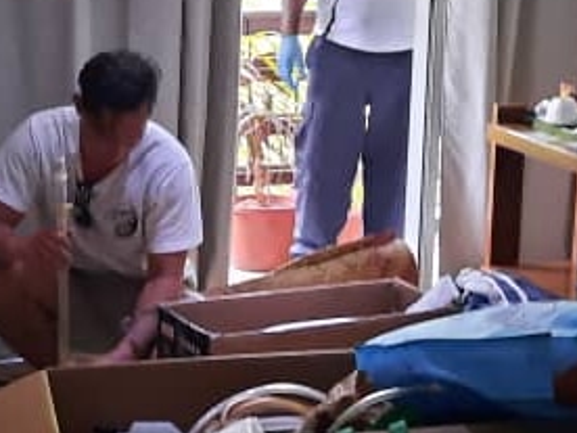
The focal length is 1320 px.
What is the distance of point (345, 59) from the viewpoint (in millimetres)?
4003

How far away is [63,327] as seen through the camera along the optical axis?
2.99 m

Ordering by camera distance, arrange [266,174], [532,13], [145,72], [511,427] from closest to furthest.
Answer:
1. [511,427]
2. [145,72]
3. [532,13]
4. [266,174]

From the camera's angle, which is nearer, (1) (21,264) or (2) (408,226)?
(1) (21,264)

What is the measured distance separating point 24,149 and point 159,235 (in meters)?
0.39

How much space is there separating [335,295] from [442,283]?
0.26 m

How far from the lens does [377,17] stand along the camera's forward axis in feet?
13.0

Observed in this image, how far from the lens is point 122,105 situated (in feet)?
9.72

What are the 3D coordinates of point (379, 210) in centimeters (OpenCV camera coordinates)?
(28, -2, 412)

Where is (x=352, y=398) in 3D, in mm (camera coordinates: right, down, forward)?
(109, 314, 2296)

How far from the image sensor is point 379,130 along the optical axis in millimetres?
4045

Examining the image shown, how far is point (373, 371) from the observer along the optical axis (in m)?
2.26

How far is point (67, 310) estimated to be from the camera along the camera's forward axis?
3.09 m

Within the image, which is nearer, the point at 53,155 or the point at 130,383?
the point at 130,383

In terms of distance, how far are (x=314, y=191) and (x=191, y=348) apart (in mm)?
1379

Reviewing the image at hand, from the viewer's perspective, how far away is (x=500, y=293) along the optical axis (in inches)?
110

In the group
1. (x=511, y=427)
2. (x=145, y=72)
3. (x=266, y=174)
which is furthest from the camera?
(x=266, y=174)

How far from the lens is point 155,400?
8.04 ft

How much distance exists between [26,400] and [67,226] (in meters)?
0.87

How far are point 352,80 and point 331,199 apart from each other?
0.37 metres

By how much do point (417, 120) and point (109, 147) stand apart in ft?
3.68

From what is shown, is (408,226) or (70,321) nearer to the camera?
(70,321)

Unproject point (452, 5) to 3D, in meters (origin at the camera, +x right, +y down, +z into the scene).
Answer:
(0.45, -0.59, 3.69)
